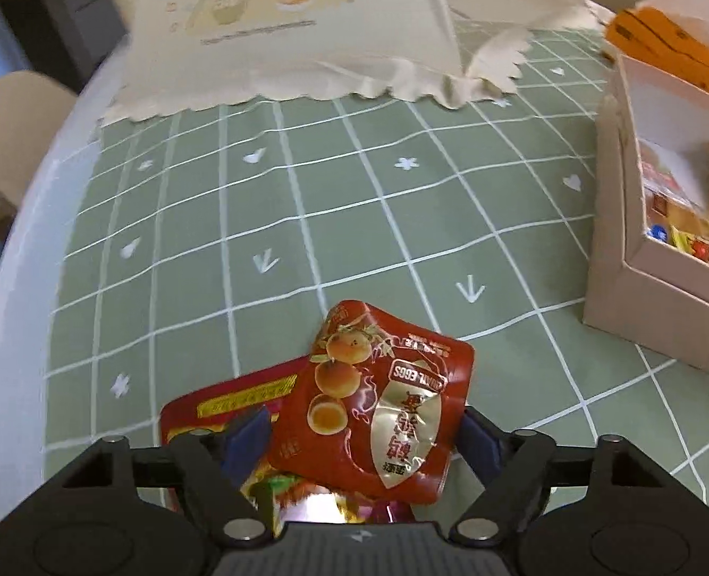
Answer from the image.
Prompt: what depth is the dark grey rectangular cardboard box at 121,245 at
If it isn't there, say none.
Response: none

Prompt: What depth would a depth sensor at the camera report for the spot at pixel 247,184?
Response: approx. 25.4 centimeters

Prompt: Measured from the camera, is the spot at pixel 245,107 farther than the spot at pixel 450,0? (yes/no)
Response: no

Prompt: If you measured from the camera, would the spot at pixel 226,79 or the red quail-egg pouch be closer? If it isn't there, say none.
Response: the red quail-egg pouch

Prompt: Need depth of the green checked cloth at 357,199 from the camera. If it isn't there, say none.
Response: approx. 23.4 centimeters

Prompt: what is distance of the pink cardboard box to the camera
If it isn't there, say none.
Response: approx. 13.0 centimeters

